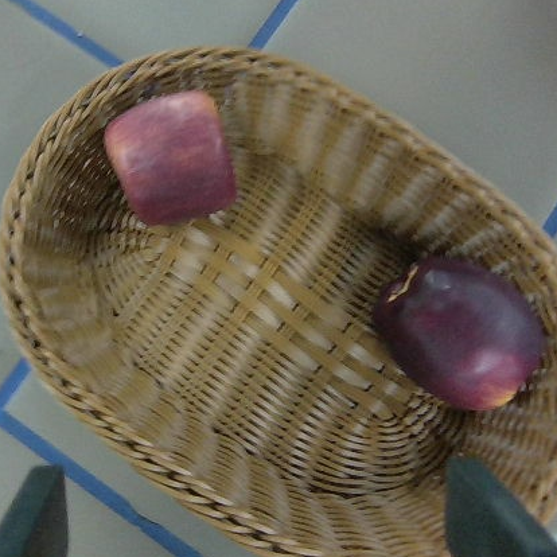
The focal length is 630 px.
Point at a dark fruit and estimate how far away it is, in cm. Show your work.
Pixel: (459, 327)
Endpoints: (415, 382), (501, 278)
Size in pixels = √((501 − 415)² + (382 − 278)²) = 135 px
Physical size ≈ 7.5 cm
Depth = focal length × physical size / size in pixels = 630 × 7.5 / 135 = 35.0 cm
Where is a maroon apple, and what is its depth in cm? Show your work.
Pixel: (166, 148)
Endpoints: (154, 100), (185, 219)
Size in pixels = √((185 − 154)² + (219 − 100)²) = 123 px
Physical size ≈ 6.9 cm
Depth = focal length × physical size / size in pixels = 630 × 6.9 / 123 = 35.3 cm
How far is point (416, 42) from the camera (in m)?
0.445
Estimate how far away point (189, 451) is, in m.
0.348
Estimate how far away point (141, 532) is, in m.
0.387
